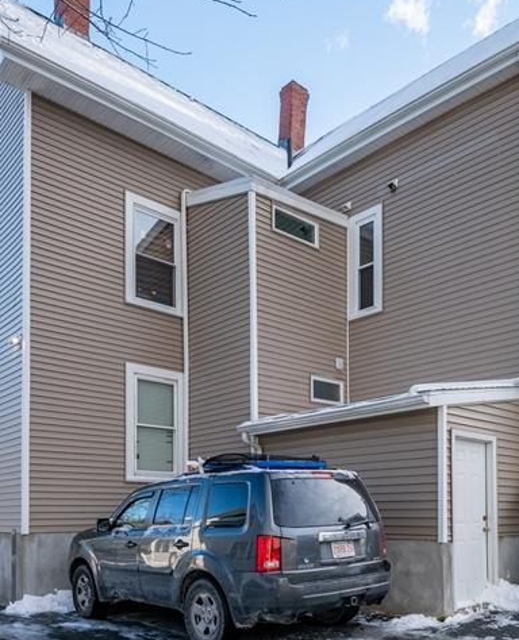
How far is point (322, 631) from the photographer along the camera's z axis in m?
8.06

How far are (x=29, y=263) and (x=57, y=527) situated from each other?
3.95 meters

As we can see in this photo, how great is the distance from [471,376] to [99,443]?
19.5 feet

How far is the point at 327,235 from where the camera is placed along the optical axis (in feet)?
46.2

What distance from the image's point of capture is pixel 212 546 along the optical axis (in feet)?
24.1

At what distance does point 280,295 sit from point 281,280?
0.89 feet

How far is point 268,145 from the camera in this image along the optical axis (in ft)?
66.0

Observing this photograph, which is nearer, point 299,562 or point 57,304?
point 299,562

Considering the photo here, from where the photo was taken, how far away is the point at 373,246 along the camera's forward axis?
1394cm

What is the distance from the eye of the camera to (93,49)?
16130mm

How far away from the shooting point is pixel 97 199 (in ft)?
41.6

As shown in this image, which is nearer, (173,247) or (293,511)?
(293,511)

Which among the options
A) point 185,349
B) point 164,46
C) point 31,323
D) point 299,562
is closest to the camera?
point 164,46

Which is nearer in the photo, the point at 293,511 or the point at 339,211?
the point at 293,511

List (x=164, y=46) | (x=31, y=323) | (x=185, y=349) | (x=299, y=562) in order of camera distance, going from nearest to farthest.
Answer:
1. (x=164, y=46)
2. (x=299, y=562)
3. (x=31, y=323)
4. (x=185, y=349)

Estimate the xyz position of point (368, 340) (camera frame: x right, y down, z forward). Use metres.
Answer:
(1.99, 0.38, 13.69)

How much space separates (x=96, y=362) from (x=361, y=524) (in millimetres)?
6004

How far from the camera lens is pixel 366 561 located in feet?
24.8

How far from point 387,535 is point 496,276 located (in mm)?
4559

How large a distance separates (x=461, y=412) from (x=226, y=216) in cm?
572

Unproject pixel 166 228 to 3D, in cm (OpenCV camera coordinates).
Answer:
(-168, -166, 1383)

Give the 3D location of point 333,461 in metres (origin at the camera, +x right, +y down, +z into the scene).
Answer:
(1.03, 1.97, 10.50)

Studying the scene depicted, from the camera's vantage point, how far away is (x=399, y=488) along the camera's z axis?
31.1 feet
